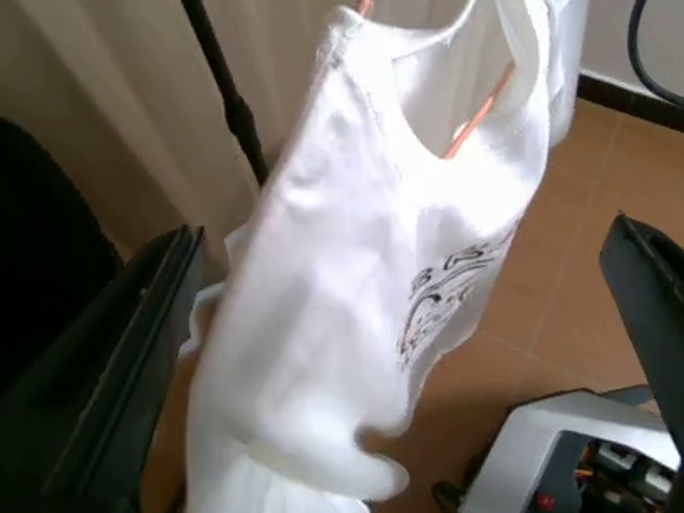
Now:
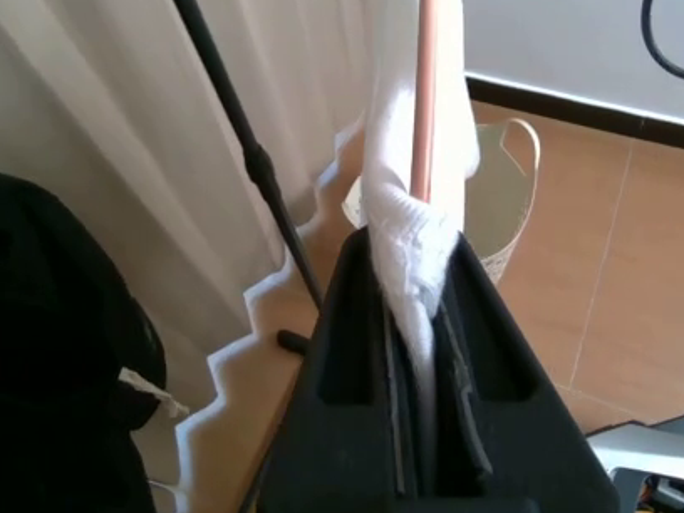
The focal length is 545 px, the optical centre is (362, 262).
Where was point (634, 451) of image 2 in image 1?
[581, 416]
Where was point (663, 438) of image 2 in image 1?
[609, 406]
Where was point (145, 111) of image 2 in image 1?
[127, 49]
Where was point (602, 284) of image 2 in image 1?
[573, 255]
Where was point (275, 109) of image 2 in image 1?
[263, 54]
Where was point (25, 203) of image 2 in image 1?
[0, 140]
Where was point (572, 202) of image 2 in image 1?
[554, 171]
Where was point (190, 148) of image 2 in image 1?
[173, 89]
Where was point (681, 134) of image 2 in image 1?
[668, 113]
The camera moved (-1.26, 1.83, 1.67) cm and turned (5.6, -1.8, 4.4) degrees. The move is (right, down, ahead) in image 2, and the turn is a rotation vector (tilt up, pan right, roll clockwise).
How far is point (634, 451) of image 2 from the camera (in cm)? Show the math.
In image 1: (581, 416)
Lens distortion: small
Without the rotation = (581, 416) rotated by (-5.6, 1.8, -4.4) degrees = (622, 459)
Disparity in x = 622 - 634 = -12 px
Pixels from centre = 622 - 362 = 260 px
Depth = (focal length · move right - pixels from centre · move ahead) / disparity = (545 · (-1.26) - 260 · 1.67) / (-12) = (-686.7 - 434.2) / (-12) = -1120.9 / (-12) = 93.4 cm
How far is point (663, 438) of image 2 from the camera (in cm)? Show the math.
In image 1: (609, 406)
Lens distortion: small
Without the rotation = (609, 406) rotated by (-5.6, 1.8, -4.4) degrees = (651, 446)
Disparity in x = 651 - 663 = -12 px
Pixels from centre = 651 - 362 = 289 px
Depth = (focal length · move right - pixels from centre · move ahead) / disparity = (545 · (-1.26) - 289 · 1.67) / (-12) = (-686.7 - 482.63) / (-12) = -1169.33 / (-12) = 97.4 cm
